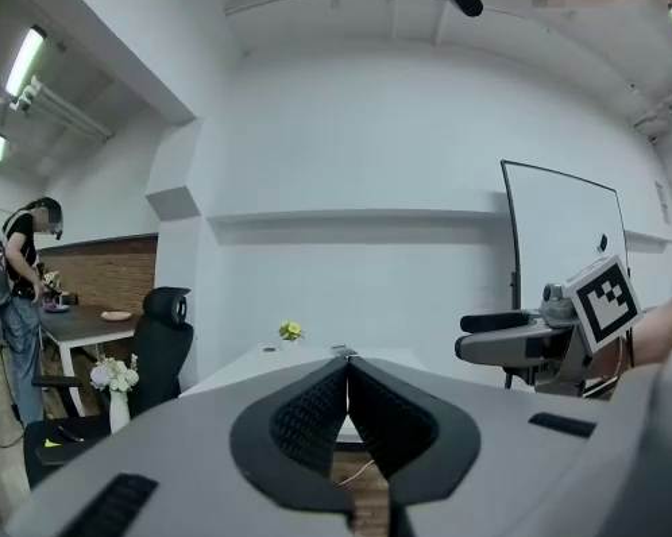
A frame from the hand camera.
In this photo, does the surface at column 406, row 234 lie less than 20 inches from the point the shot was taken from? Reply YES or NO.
NO
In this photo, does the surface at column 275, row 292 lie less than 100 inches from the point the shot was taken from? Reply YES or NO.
YES
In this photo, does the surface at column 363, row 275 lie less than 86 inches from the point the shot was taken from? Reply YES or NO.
YES
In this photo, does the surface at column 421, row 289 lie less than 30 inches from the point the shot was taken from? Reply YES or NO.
NO
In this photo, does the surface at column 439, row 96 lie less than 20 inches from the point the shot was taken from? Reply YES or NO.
NO
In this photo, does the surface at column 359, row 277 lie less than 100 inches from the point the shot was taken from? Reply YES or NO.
YES
